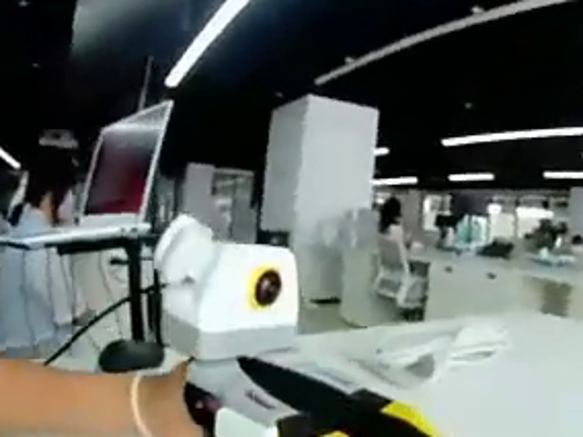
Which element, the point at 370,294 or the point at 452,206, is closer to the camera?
the point at 370,294

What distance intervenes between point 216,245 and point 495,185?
5.642 m

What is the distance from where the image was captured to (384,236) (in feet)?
12.692

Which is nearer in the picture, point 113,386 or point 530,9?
point 113,386

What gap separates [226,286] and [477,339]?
1.538ft

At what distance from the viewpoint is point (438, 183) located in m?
5.655

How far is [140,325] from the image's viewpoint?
38.19 inches

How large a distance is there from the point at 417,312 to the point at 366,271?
68.2 centimetres

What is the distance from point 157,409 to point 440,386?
361mm

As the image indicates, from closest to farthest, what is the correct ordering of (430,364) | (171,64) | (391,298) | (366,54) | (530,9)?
(430,364) → (530,9) → (391,298) → (366,54) → (171,64)

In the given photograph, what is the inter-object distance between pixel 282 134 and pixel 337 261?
1726 mm

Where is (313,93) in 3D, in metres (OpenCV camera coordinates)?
(0.195, -1.526, 5.194)

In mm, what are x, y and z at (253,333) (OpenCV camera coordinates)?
(-23, 64, 243)

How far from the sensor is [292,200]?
498.6 centimetres

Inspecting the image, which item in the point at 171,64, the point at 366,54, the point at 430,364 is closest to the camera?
the point at 430,364

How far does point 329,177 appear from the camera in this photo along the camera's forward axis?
5.040m

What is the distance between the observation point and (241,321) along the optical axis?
234mm

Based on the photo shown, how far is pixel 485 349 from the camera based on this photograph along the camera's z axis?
574 millimetres

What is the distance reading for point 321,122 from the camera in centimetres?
505.1

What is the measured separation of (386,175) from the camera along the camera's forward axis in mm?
6002

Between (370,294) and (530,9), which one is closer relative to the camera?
(530,9)

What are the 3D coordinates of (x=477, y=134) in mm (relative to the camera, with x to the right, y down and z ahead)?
(2329, -1157, 5213)

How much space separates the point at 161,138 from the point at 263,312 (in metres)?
0.663
